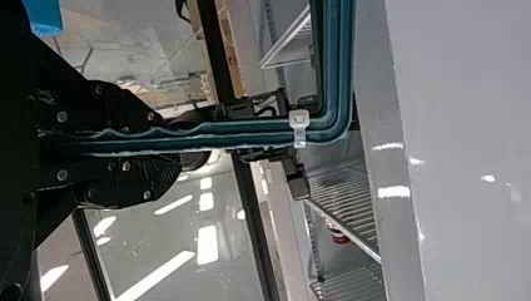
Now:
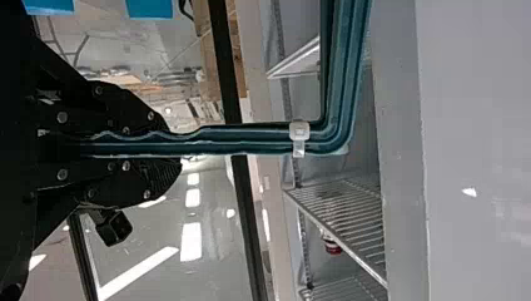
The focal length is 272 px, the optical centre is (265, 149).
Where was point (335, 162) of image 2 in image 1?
[338, 151]
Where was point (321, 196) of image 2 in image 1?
[324, 184]
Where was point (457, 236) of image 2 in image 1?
[447, 197]
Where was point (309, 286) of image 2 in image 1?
[320, 279]
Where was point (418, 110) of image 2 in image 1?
[390, 59]
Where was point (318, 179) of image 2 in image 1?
[321, 169]
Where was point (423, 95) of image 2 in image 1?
[394, 42]
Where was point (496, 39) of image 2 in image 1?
out of view
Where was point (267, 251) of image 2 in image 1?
[275, 248]
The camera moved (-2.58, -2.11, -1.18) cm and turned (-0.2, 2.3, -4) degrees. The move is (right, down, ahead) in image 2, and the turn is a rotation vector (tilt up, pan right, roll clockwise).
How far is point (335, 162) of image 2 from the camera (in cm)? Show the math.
Match in image 1: (338, 151)
Lens distortion: small
With the camera's turn undone = (338, 151) rotated by (0.2, -2.3, 4) degrees = (326, 155)
Disparity in x = 326 - 335 = -9 px, too small to triangulate
Depth ~ 70.9 cm
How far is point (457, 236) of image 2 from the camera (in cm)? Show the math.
Match in image 1: (447, 197)
Lens distortion: small
With the camera's turn undone = (447, 197) rotated by (0.2, -2.3, 4) degrees = (428, 207)
Disparity in x = 428 - 457 = -29 px
Pixels from centre = 428 - 265 = 163 px
Depth = (focal length * move right - pixels from centre * move ahead) / disparity = (272 * (-2.58) - 163 * (-1.18)) / (-29) = (-701.76 - (-192.34)) / (-29) = -509.42 / (-29) = 17.6 cm
